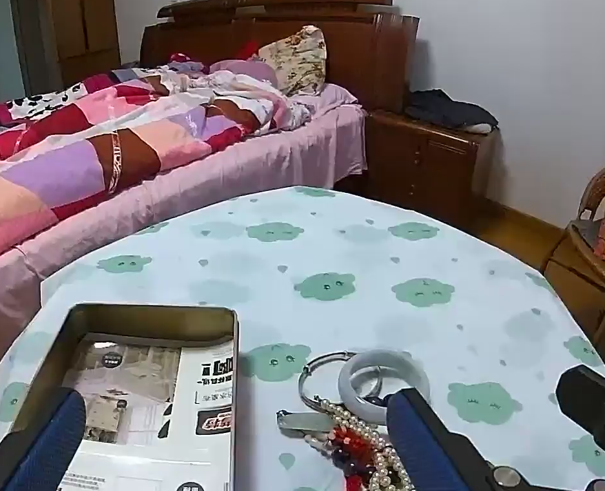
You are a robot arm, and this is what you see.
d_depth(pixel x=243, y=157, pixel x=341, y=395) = 96.4 centimeters.
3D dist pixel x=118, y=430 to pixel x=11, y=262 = 67.5 centimeters.
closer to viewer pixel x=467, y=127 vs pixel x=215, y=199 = Pixel x=215, y=199.
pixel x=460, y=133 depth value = 155.0 centimeters.
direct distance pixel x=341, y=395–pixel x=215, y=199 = 93.9 centimeters.
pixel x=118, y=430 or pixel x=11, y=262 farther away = Pixel x=11, y=262.
